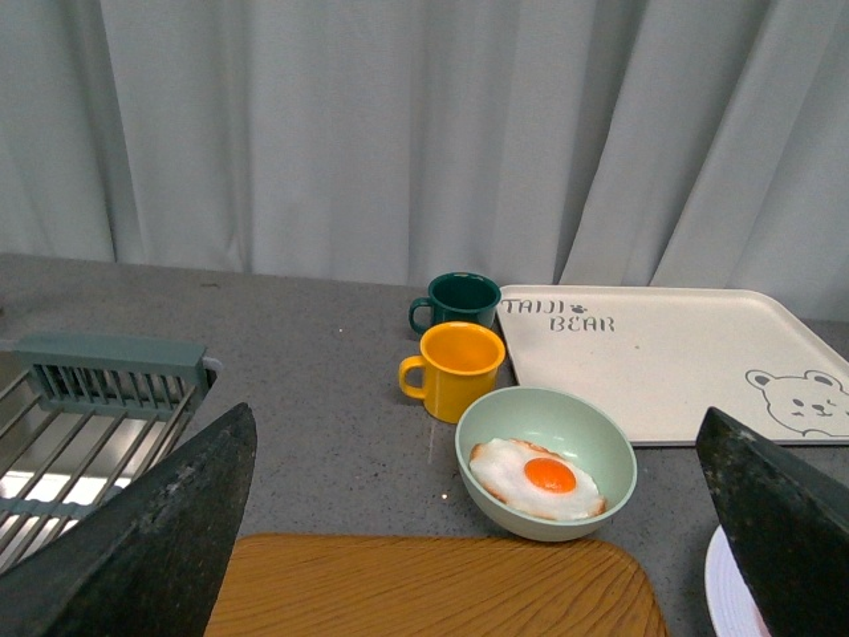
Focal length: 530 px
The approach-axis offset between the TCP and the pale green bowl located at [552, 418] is 10.6 inches.
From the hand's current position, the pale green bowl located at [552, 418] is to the right.
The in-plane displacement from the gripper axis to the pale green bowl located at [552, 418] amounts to 3.9 inches right and 8.6 inches down.
